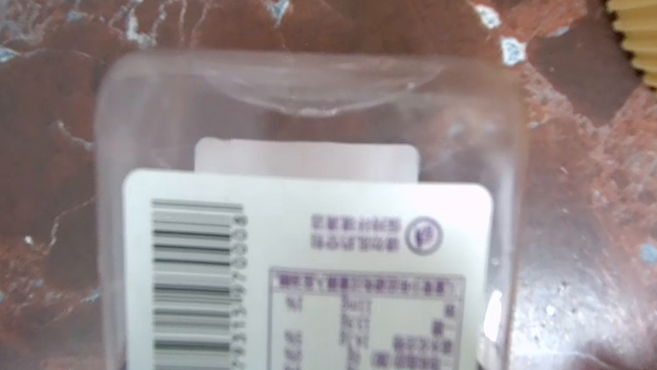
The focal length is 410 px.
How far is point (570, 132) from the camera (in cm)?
9.6
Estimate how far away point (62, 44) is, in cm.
9.7
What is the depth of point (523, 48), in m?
0.094
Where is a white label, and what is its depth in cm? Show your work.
Pixel: (307, 290)
Opposite edges: (128, 333), (479, 333)
Span in pixels = 479 - 128 = 351 px
True span ≈ 5.1 cm
Depth = focal length × true span / span in pixels = 410 × 5.1 / 351 = 6.0 cm
